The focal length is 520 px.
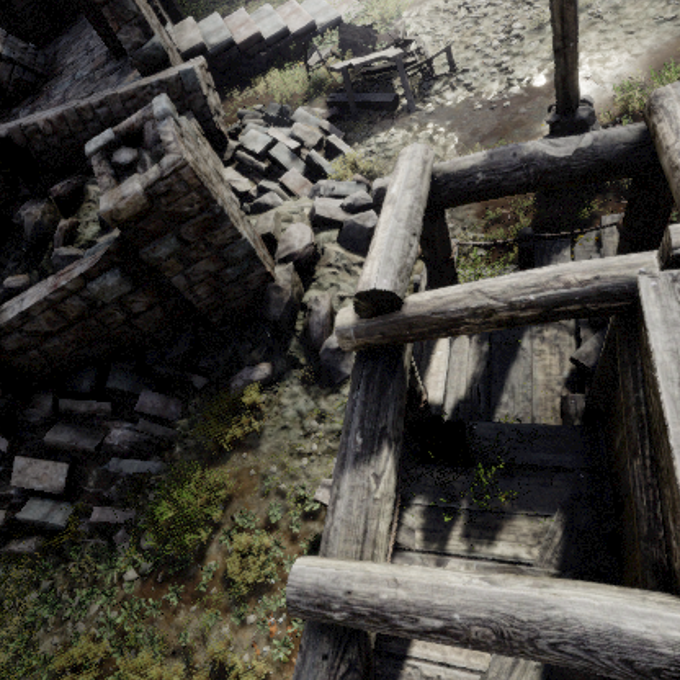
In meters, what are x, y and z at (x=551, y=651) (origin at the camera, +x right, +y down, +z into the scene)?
(1.05, 1.57, 2.74)

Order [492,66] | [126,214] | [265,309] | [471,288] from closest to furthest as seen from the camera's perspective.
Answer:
[471,288], [126,214], [265,309], [492,66]

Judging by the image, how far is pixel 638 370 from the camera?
3646mm

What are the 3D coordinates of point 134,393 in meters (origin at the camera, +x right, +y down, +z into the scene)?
(-3.43, 0.88, 8.40)

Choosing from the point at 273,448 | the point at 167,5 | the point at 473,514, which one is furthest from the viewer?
the point at 167,5

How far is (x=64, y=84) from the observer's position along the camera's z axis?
16.0m

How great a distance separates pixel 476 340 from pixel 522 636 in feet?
16.0

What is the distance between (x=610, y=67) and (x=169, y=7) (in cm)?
1417

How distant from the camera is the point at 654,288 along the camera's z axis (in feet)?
11.4

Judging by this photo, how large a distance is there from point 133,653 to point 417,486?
4.06 m

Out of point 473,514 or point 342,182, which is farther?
point 342,182

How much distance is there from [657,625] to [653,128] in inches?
163

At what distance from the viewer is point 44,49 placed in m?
19.5

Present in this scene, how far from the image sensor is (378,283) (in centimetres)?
420

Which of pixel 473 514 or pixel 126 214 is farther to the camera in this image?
pixel 126 214

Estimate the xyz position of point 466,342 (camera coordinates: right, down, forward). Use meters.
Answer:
(1.70, 0.03, 7.37)

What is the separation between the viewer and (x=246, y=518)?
6.88 m

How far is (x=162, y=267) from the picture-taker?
733 cm

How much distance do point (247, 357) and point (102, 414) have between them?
2.52m

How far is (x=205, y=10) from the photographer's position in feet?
62.9

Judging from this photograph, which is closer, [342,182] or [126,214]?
[126,214]

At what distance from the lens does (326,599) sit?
3.45 meters

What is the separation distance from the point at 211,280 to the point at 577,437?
5273 millimetres
